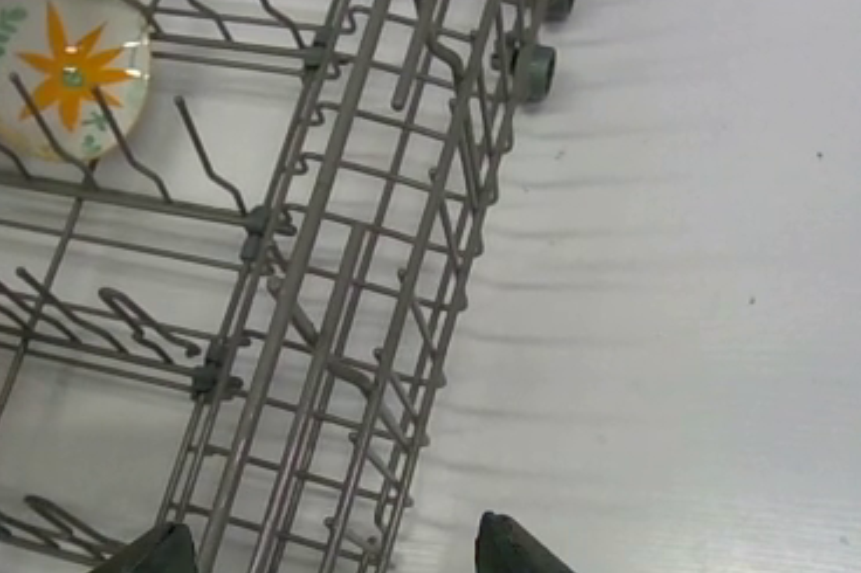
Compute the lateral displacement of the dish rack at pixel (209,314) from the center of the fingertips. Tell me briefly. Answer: 7.6 cm left, approximately.
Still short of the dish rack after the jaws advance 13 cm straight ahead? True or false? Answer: true
